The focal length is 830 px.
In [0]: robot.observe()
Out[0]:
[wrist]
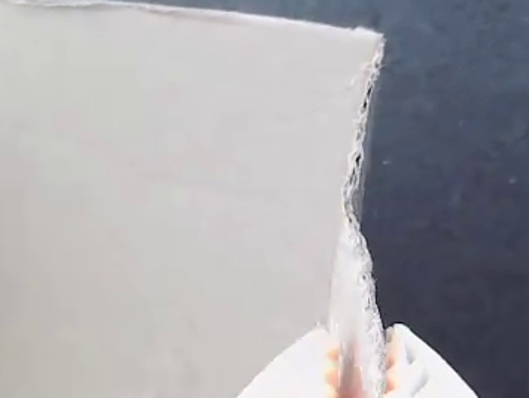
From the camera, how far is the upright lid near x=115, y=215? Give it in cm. 19.1
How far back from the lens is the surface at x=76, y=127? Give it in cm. 18.9
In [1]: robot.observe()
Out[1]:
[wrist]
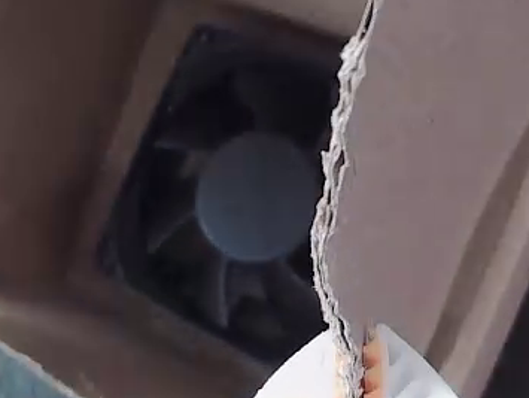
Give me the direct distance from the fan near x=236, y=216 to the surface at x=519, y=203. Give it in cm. 11.0
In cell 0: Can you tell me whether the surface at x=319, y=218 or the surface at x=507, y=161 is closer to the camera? surface at x=319, y=218
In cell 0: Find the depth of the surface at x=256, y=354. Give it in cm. 18.5
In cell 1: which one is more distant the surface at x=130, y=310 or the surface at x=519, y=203 surface at x=130, y=310
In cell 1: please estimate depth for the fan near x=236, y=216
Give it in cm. 27.7
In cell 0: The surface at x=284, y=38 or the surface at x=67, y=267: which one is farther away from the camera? surface at x=67, y=267
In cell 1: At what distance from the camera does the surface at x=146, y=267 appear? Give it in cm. 30.1
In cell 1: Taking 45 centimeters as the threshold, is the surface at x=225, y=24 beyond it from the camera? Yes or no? No
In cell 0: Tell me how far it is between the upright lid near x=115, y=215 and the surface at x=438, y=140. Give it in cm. 14.5
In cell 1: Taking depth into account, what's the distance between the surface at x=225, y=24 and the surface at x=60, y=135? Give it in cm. 7.4
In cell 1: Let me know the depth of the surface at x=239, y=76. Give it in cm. 28.2
